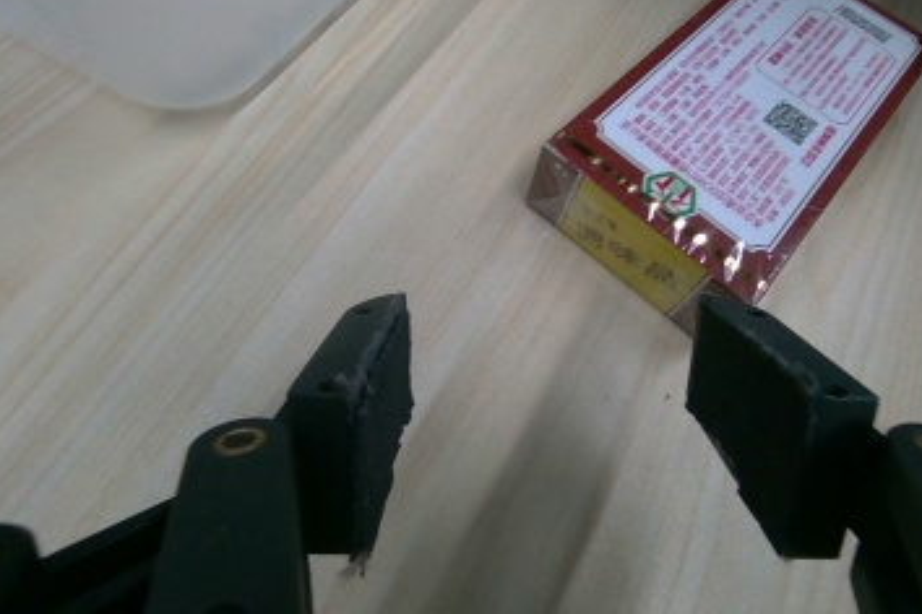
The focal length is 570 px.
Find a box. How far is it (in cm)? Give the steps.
Position in the image: (691, 173)
Opposite edges: (638, 63), (829, 199)
Apparent size = √((829 − 638)² + (199 − 63)²) = 234 px
True size ≈ 5.8 cm
Depth = focal length × true size ÷ apparent size = 570 × 5.8 ÷ 234 = 14.1 cm
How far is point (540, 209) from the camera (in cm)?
15.0
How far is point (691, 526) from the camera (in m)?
0.12
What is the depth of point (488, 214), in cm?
14.9
